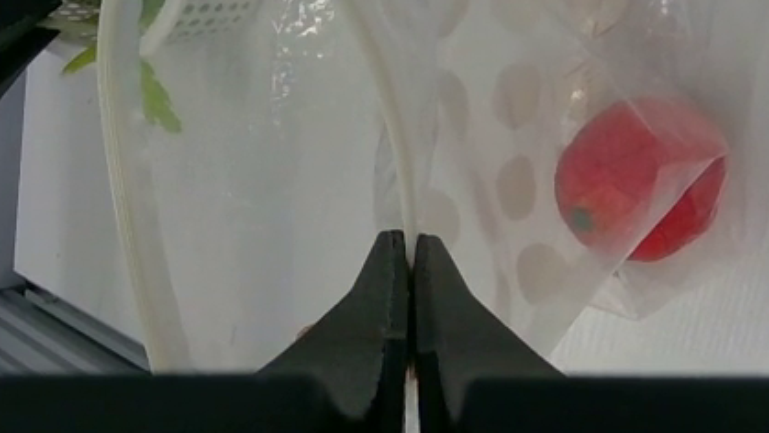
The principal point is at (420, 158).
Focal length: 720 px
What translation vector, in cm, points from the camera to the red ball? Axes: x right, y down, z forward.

(9.5, -0.1, 32.4)

